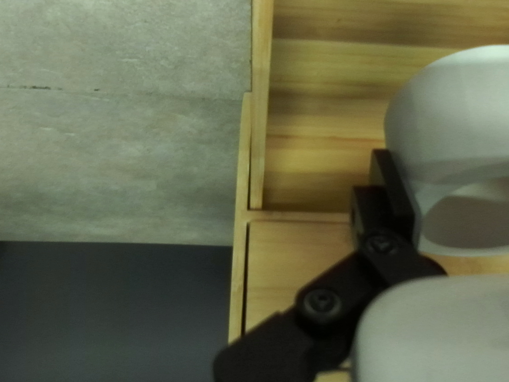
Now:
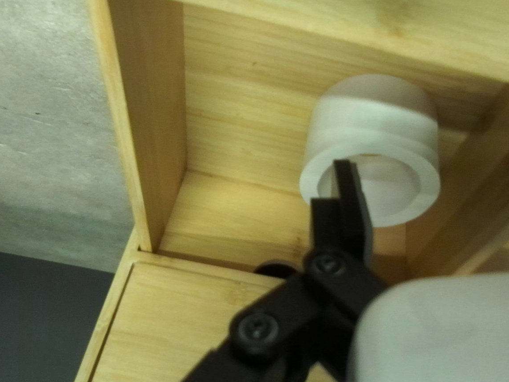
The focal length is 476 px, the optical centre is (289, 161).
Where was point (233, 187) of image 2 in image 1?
[310, 137]
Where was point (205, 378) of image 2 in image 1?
on the gripper
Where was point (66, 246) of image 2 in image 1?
[99, 224]
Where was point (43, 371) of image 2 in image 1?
[96, 348]
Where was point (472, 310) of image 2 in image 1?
on the gripper
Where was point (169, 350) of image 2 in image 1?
hidden
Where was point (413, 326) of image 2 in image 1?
on the gripper
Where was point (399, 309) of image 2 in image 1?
on the gripper
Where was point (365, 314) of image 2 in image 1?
on the gripper
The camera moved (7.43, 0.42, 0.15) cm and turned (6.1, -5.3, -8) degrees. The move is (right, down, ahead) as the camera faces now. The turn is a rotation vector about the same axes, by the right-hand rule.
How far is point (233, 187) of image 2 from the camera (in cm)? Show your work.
Match in image 1: (310, 137)
Lens distortion: small
Without the rotation = (310, 137) rotated by (-6.1, 5.3, 8) degrees = (354, 194)
Disparity in x = 354 - 233 = 121 px
Pixels from centre = 354 - 289 = 65 px
Depth = (focal length * move right - pixels from centre * move ahead) / disparity = (476 * 7.43 - 65 * 0.15) / 121 = (3536.68 - 9.75) / 121 = 3526.93 / 121 = 29.1 cm
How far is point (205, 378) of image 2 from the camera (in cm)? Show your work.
Match in image 1: it moves with the camera, so can't triangulate
Depth by eye ≈ 9.0 cm
